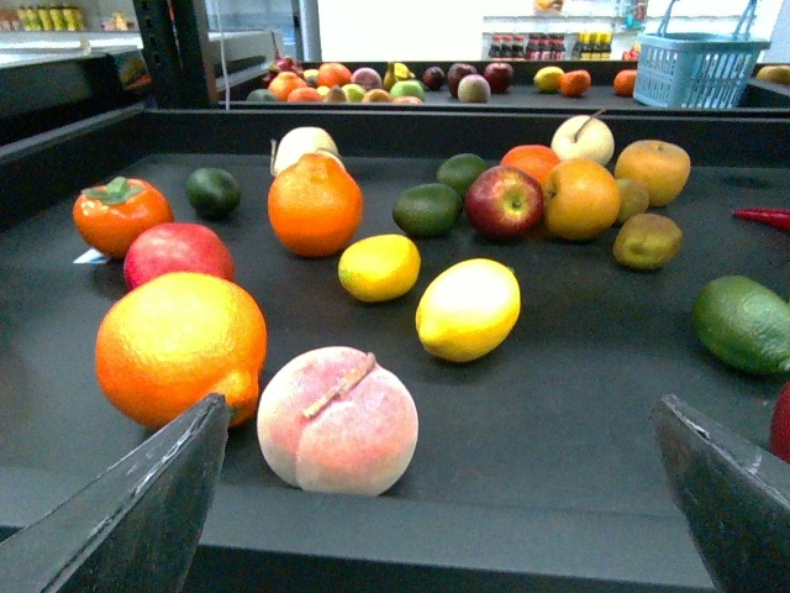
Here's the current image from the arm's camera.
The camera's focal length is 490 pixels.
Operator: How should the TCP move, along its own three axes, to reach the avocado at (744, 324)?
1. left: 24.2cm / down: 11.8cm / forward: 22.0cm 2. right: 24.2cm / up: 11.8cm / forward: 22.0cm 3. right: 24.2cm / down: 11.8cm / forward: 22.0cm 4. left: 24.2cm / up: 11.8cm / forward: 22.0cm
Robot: 3
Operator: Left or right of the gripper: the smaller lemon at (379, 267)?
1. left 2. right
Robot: 1
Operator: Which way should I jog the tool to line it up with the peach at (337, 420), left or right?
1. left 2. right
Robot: 1
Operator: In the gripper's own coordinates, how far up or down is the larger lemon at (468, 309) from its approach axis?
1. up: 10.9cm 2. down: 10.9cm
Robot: 2
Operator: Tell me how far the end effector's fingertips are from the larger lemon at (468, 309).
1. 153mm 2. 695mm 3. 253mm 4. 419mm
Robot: 3
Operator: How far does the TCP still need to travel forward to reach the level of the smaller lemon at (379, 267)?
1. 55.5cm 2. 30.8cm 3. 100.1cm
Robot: 2
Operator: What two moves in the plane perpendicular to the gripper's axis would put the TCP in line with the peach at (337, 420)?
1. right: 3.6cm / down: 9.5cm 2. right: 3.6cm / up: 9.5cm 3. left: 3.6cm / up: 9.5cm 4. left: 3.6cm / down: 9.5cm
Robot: 4
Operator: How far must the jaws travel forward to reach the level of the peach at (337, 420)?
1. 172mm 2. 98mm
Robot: 2
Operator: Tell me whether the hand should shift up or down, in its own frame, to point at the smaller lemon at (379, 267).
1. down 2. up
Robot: 1
